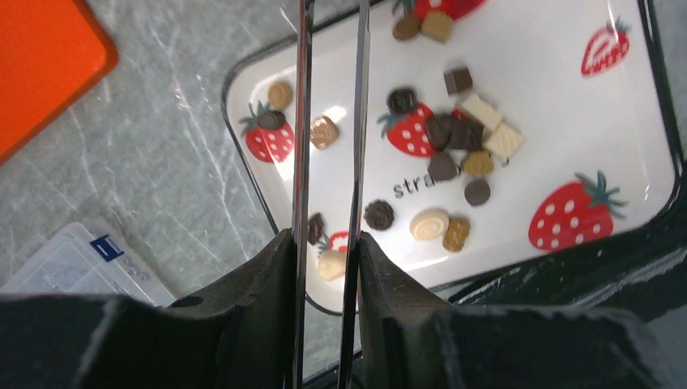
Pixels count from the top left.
**Question:** how much do we shift the wrist sideways to center the fingers on the chocolate seen at (377,211)
Report lengths in inches. Use signs: + is right.
**Answer:** 1.5

**Question:** Robot self-check: advance 5 inches in gripper direction; still short of the strawberry-print tray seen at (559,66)?
**Answer:** yep

**Question:** In the left-right direction, how far is the strawberry-print tray from the fingers, in inches? Use signs: + is right.
**Answer:** 7.4

**Question:** If we only count the gripper's forward direction, how far is the chocolate seen at (377,211) from the fingertips, in inches?
**Answer:** 4.7

